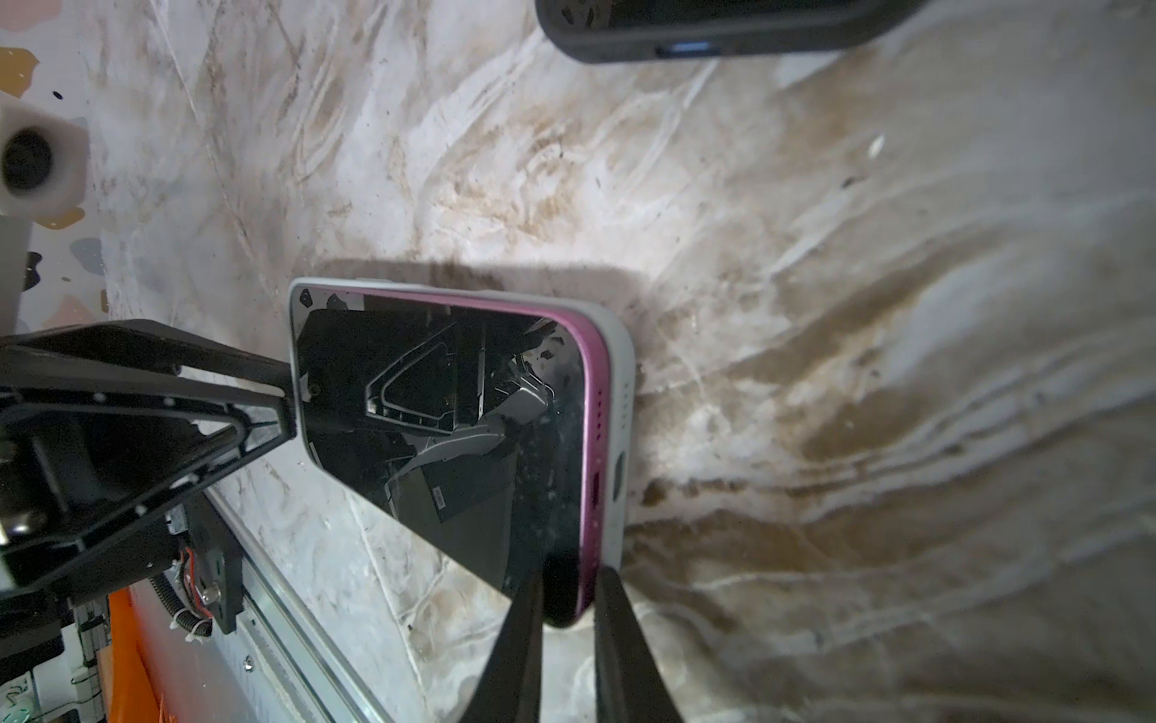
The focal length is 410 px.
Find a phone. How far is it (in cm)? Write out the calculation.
Location: (604, 31)
Edges: (544, 31), (884, 31)
Size in the image = 884 - 544 = 340 px
True size: about 6.2 cm
Depth = focal length * true size / size in the image = 410 * 6.2 / 340 = 7.5 cm
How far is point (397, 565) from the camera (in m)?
0.163
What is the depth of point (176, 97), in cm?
24.1
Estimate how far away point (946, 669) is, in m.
0.069
